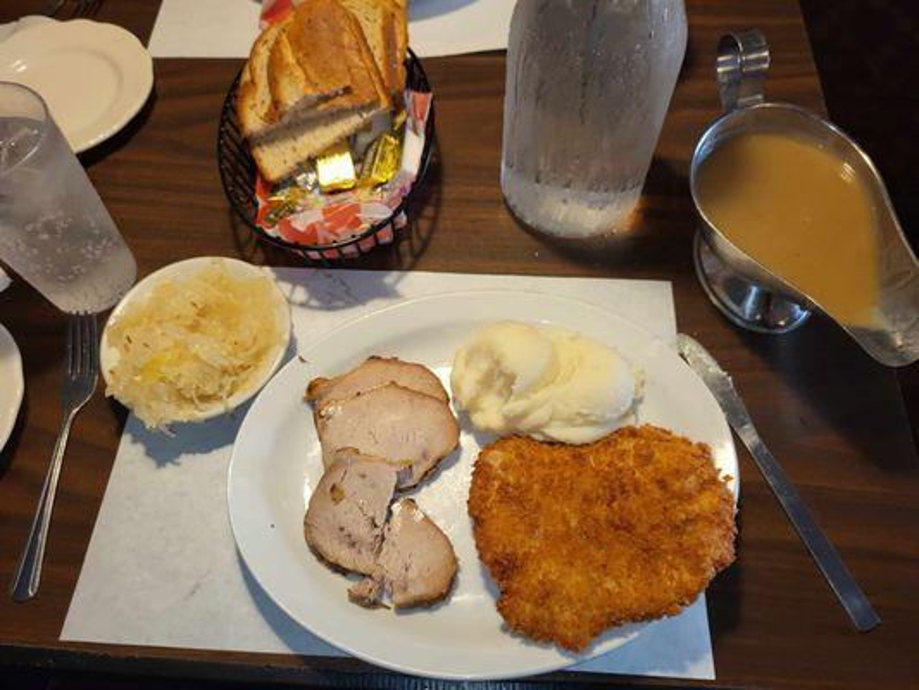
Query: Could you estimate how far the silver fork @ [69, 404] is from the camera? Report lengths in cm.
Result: roughly 61.0 cm
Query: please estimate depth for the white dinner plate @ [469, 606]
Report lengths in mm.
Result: roughly 548 mm
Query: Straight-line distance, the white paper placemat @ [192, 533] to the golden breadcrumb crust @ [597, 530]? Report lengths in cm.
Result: roughly 24.3 cm
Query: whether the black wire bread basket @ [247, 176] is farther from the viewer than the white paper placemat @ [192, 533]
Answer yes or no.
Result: yes
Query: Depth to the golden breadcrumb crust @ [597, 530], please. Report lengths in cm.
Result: roughly 54.4 cm
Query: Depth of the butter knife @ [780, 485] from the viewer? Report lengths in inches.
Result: roughly 22.8 in
